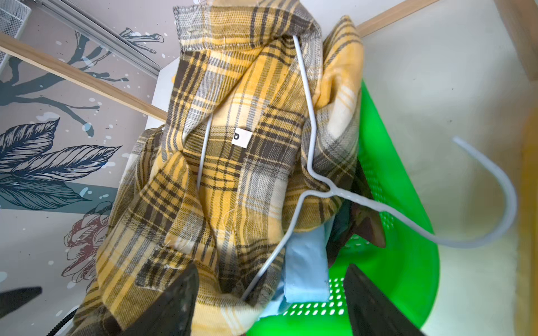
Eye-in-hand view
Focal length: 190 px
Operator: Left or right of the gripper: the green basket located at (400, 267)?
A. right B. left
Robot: A
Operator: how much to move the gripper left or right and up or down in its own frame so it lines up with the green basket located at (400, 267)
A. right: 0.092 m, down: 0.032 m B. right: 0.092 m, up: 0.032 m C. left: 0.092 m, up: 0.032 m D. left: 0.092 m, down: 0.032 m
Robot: A
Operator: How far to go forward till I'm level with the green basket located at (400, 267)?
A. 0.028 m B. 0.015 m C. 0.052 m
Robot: A
